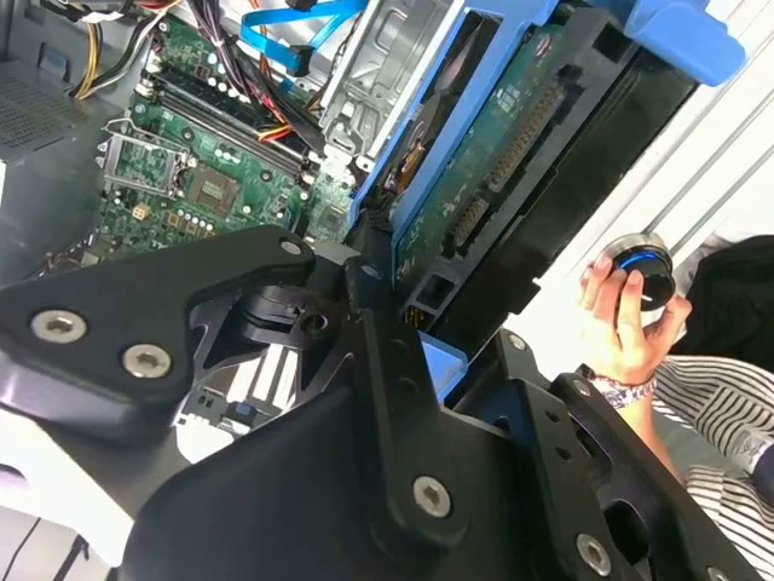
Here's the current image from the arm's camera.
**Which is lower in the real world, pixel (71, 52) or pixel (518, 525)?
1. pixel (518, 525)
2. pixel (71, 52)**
2. pixel (71, 52)

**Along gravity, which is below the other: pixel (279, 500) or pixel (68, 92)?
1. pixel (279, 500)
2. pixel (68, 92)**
2. pixel (68, 92)

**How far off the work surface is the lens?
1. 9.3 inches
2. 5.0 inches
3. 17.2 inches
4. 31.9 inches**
3. 17.2 inches

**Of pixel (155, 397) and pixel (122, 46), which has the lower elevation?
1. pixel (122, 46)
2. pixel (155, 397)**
1. pixel (122, 46)

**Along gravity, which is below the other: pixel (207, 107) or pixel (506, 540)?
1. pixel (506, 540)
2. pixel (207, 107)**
2. pixel (207, 107)

